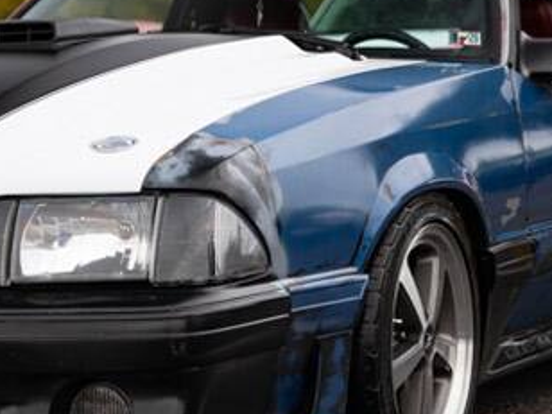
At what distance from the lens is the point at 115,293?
327 cm

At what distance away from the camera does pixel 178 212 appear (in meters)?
3.33

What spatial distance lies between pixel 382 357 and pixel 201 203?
0.65 m

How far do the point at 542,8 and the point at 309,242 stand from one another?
86.8 inches

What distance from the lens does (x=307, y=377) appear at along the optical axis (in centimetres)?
359

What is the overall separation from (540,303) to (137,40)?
1.35 metres

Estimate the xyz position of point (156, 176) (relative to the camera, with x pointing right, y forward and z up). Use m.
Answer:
(-0.23, 3.34, 0.06)

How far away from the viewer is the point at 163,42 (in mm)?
4286

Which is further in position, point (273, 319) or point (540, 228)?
point (540, 228)

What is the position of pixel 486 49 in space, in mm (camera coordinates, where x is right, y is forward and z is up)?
(555, 4647, 418)

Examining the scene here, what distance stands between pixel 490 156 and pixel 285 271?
105 cm

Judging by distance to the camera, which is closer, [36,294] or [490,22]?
[36,294]

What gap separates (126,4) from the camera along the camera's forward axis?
5213mm

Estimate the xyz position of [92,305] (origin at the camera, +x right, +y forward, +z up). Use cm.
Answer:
(-34, 323, -19)

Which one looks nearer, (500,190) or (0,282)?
(0,282)

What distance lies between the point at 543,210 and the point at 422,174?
786 millimetres

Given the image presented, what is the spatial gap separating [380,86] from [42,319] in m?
1.20

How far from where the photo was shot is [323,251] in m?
3.60

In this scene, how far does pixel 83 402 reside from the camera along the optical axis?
3.31m

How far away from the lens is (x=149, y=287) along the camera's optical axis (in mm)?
3283

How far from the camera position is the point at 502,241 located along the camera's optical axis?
14.5 ft
